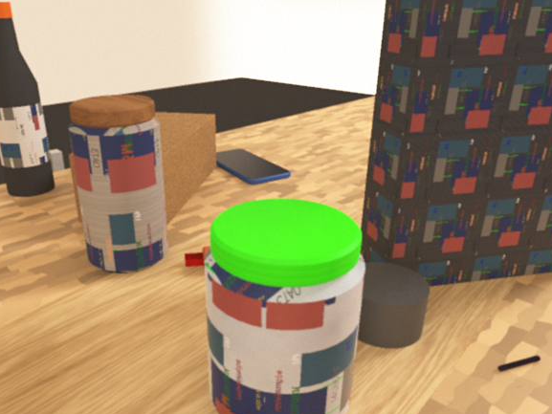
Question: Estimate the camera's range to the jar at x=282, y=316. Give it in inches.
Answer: 8.9 inches

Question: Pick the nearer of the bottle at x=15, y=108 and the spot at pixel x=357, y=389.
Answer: The spot at pixel x=357, y=389

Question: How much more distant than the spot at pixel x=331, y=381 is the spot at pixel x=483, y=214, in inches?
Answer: 6.1 inches

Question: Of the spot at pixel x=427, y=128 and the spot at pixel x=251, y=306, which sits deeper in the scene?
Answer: The spot at pixel x=427, y=128

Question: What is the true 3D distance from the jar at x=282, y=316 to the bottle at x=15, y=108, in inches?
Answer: 19.0 inches

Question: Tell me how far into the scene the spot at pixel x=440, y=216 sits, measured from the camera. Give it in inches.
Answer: 15.6 inches

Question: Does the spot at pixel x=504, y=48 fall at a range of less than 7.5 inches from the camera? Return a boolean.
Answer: False

